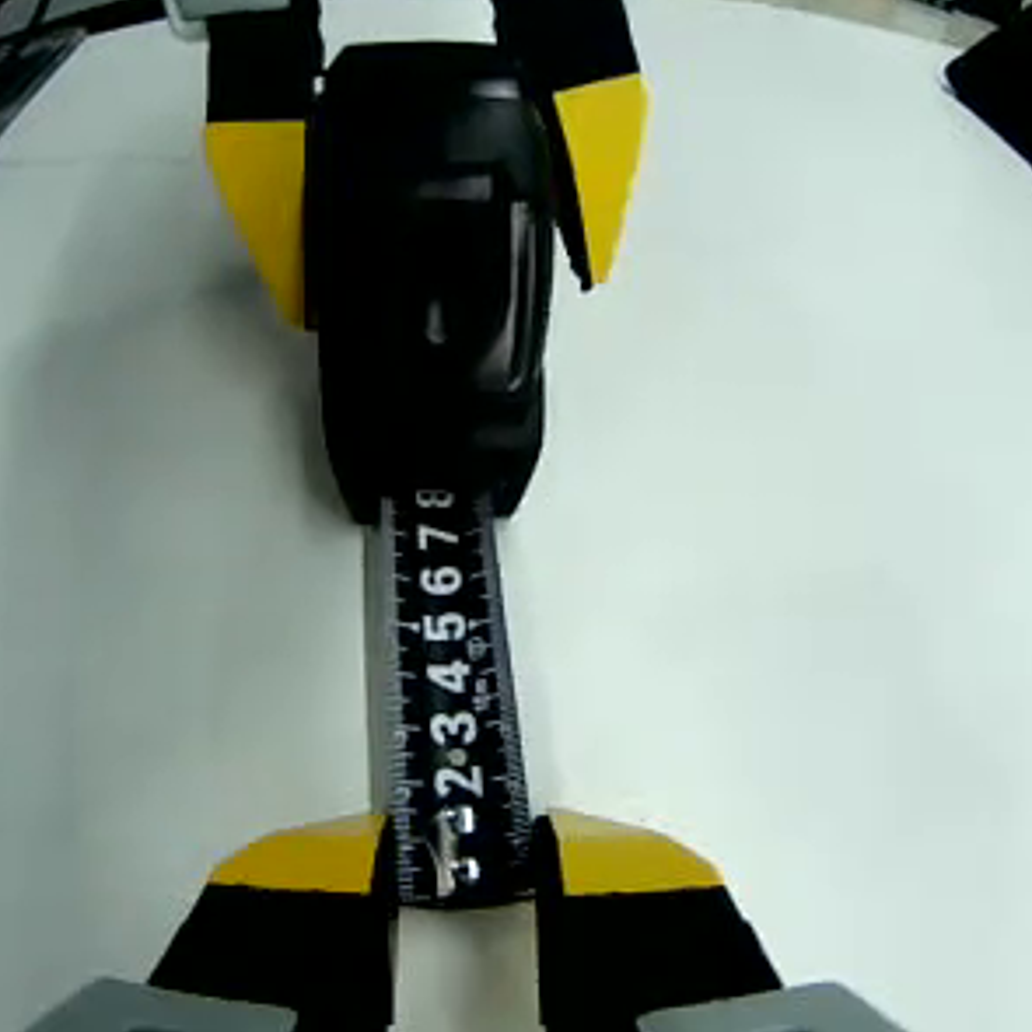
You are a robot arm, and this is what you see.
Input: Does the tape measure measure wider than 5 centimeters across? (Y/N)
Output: N
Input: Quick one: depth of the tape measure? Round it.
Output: 12 centimeters
